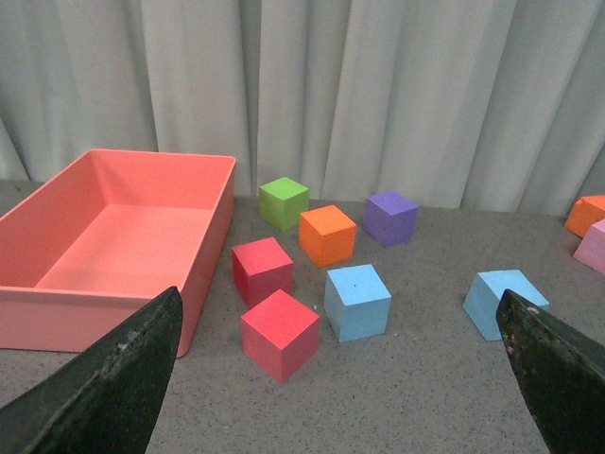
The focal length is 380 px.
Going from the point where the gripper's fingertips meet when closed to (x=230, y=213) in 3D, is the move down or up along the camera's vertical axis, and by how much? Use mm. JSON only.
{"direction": "up", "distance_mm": 50}

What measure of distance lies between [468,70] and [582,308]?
15.14 inches

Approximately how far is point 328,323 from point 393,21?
44.5cm

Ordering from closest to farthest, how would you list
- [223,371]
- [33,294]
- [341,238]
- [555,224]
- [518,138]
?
[33,294]
[223,371]
[341,238]
[518,138]
[555,224]

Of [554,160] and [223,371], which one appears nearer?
[223,371]

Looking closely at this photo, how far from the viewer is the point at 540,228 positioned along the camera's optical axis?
68.5 cm

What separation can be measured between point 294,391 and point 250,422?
53 millimetres

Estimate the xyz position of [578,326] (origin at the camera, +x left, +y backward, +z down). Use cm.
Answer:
(-35.8, -48.5, 12.2)

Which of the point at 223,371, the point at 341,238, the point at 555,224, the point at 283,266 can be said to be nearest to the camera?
the point at 223,371

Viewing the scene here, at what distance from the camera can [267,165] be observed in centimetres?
68.3

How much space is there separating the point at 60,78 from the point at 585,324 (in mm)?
886

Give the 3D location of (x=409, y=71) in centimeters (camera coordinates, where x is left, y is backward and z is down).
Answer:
(-17.4, -60.6, -26.0)

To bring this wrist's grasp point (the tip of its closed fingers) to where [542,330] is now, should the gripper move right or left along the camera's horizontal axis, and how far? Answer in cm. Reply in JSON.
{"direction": "right", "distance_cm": 4.2}

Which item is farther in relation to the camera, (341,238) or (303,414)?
(341,238)

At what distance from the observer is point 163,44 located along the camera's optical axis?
588 mm

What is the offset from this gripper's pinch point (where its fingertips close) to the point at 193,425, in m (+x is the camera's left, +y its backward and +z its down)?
(0.112, -0.248, 0.161)

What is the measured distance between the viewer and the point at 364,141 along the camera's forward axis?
65.4 centimetres

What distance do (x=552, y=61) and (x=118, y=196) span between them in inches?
29.12

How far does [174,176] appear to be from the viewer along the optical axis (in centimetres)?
63.5

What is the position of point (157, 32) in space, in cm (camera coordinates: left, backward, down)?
(22.4, -57.9, -30.9)

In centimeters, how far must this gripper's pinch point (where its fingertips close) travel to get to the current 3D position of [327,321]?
37.7

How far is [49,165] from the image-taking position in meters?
0.727

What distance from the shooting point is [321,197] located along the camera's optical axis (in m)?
0.730

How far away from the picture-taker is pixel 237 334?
1.451ft

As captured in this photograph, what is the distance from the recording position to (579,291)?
1.785ft

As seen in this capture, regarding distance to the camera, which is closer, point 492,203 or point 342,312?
point 342,312

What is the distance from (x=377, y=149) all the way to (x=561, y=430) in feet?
2.048
